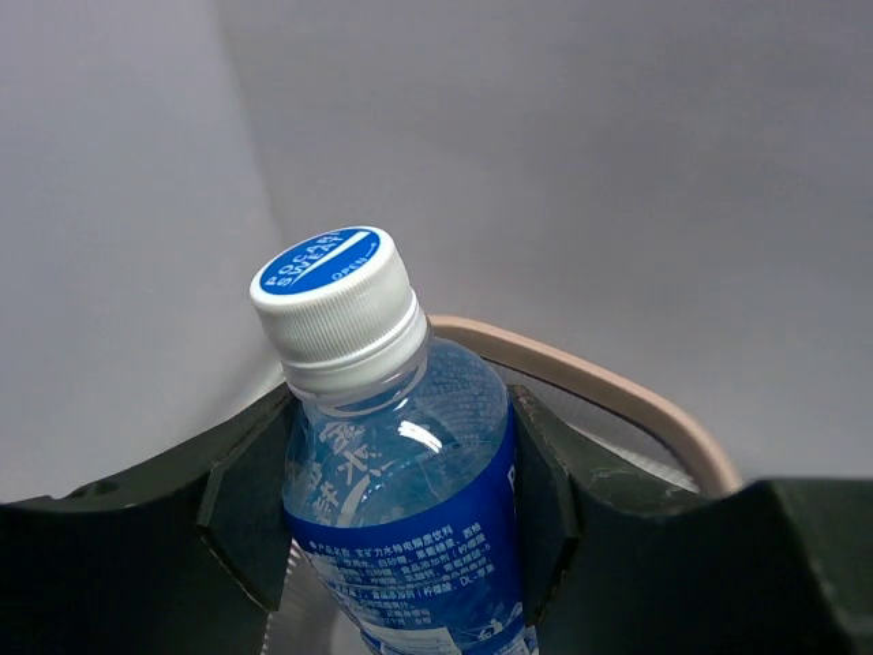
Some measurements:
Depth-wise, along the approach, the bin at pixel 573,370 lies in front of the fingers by 10.7 cm.
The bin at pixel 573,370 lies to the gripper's right.
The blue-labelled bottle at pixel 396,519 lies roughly 5.2 cm from the fingertips.
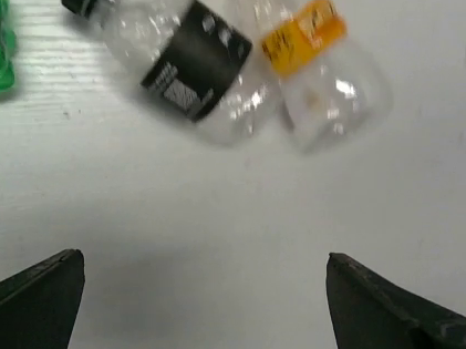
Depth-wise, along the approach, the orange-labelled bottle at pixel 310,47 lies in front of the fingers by 16.1 cm.
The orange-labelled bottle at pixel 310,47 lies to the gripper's right.
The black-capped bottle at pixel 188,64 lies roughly 12.8 cm from the fingertips.
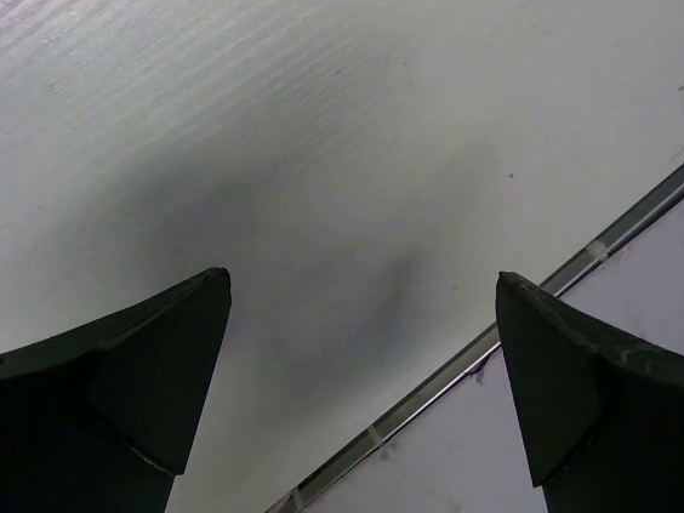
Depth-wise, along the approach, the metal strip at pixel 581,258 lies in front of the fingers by 7.0 cm.
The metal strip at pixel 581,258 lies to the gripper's right.
